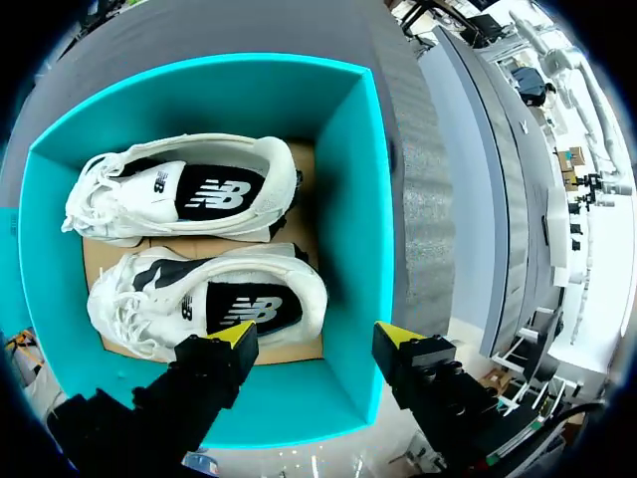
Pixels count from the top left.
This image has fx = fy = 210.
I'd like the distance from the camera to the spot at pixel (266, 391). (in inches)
Approx. 7.5 inches
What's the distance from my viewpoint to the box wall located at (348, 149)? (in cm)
Approx. 15.4 centimeters
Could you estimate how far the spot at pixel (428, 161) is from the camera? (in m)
Approx. 0.299 meters
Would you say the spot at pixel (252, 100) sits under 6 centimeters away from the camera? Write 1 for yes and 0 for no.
0
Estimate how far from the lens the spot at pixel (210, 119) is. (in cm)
Approx. 15.7 centimeters
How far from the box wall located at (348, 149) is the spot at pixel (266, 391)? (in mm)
Approx. 257 millimeters
